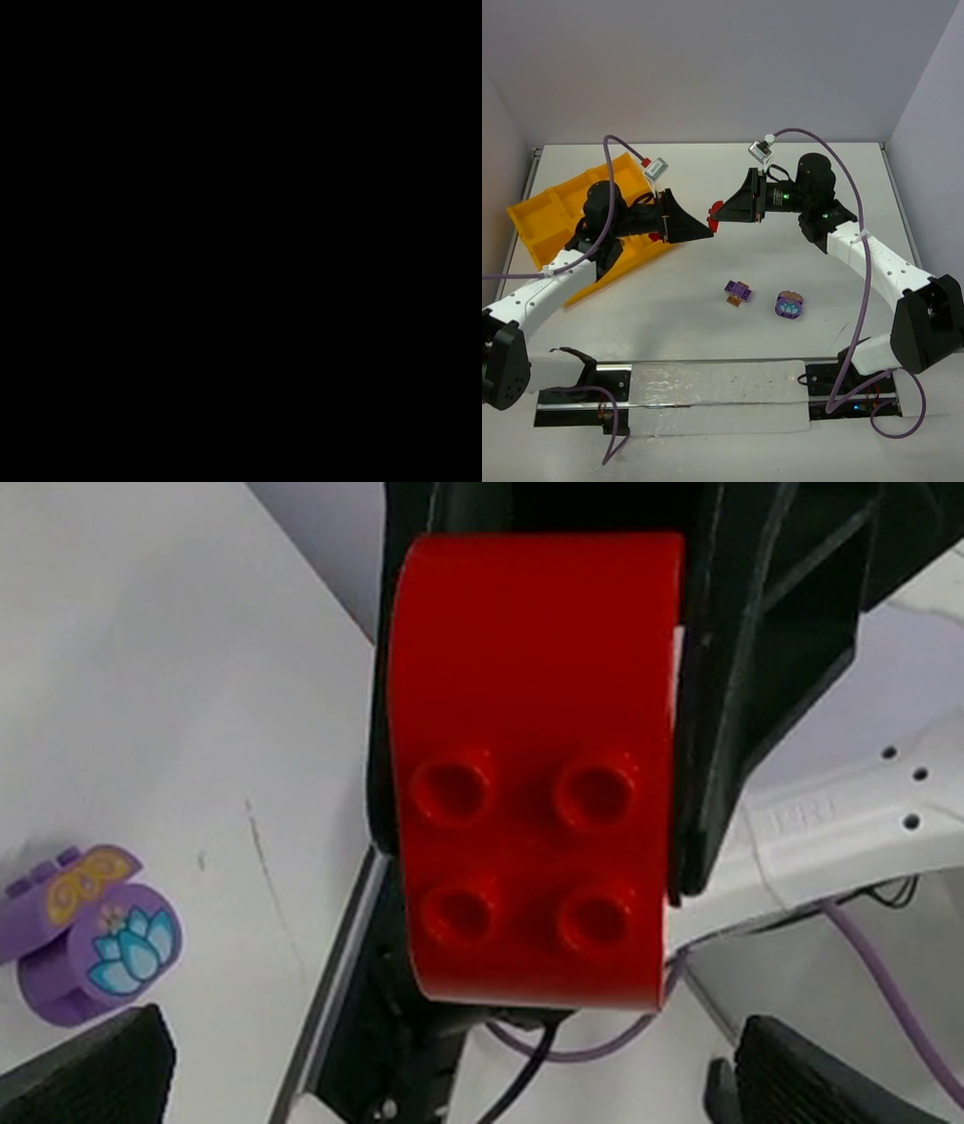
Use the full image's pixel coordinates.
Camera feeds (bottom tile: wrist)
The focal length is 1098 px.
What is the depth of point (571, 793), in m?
0.120
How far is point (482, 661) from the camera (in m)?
0.117
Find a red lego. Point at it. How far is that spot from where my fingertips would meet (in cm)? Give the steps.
Where the fingertips would meet: pixel (447, 1032), depth ≈ 14.9 cm
Red lego: pixel (538, 771), depth ≈ 12.0 cm
Ahead = object depth - fingertip depth = 12.0 - 14.9 = -2.9 cm
Right of the fingertips ≈ 1.1 cm
Down from the fingertips ≈ -3.2 cm
Total distance = sqrt(ahead^2 + right^2 + down^2) = sqrt((-2.9)^2 + 1.1^2 + (-3.2)^2) = 4.5 cm
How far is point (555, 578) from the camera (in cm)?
11.8
